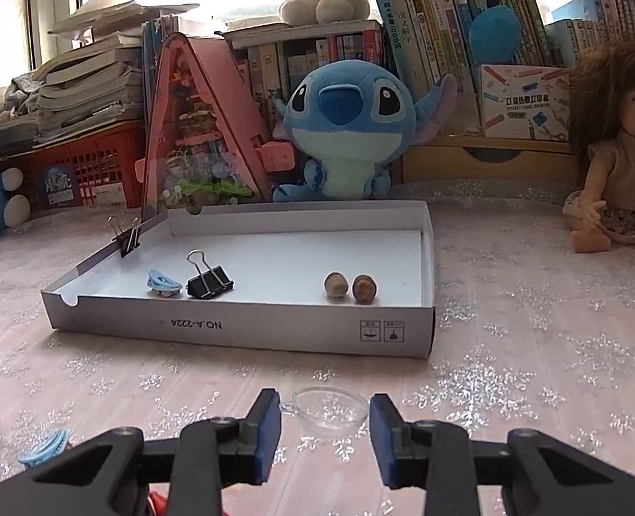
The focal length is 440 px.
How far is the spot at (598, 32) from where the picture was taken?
Approximately 0.442 m.
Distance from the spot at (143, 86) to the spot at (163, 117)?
Close to 0.161 m.
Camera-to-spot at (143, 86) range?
The spot at (143, 86) sits about 0.612 m away.
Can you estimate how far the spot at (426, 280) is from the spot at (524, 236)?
Straight line: 0.170 m.
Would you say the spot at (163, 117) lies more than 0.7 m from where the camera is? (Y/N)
N.
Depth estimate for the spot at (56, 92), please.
0.606 m or so.
